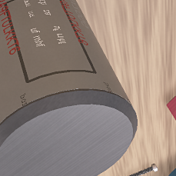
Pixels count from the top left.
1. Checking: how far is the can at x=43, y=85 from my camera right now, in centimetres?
Estimated at 14.8 cm.
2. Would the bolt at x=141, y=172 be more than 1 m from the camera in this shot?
nope
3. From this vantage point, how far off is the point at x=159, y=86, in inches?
The camera is 13.4 in from the point at x=159, y=86.
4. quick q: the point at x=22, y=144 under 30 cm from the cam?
yep
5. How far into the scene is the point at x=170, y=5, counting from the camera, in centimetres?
Looks like 27.5 cm.
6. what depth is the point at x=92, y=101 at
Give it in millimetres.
The depth is 149 mm.
